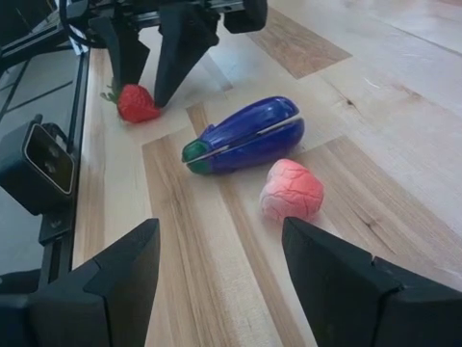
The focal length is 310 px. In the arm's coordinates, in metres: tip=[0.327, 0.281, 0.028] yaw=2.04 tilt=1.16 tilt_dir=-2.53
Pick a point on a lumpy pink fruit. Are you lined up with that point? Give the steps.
Lumpy pink fruit: pixel (291, 189)
Where the gripper would land, going straight down: (248, 286)
Error right in the image ≈ 0.027 m
Error up in the image ≈ 0.032 m
Image right, in the arm's axes = (cos(yaw), sin(yaw)) = (cos(2.04), sin(2.04)) = (-0.452, 0.892)
Image up, in the arm's axes = (-sin(yaw), cos(yaw)) = (-0.892, -0.452)
Move = error right * image right + error up * image up = 0.027 * (-0.452, 0.892) + 0.032 * (-0.892, -0.452) = (-0.041, 0.010) m
Target = tip + move = (0.327, 0.281) + (-0.041, 0.010) = (0.286, 0.291) m
Length of the move = sqrt((-0.041)^2 + 0.010^2) = 0.042 m
Lined up (within 0.02 m)? 0.042 >= 0.02, so no
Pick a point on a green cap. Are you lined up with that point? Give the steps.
Green cap: pixel (194, 150)
Where the gripper would land, going straight down: (248, 286)
Error right in the image ≈ -0.019 m
Error up in the image ≈ 0.077 m
Image right, in the arm's axes = (cos(yaw), sin(yaw)) = (cos(2.04), sin(2.04)) = (-0.452, 0.892)
Image up, in the arm's axes = (-sin(yaw), cos(yaw)) = (-0.892, -0.452)
Move = error right * image right + error up * image up = -0.019 * (-0.452, 0.892) + 0.077 * (-0.892, -0.452) = (-0.060, -0.052) m
Target = tip + move = (0.327, 0.281) + (-0.060, -0.052) = (0.267, 0.229) m
Length of the move = sqrt((-0.060)^2 + (-0.052)^2) = 0.079 m
Lined up (within 0.02 m)? 0.079 >= 0.02, so no
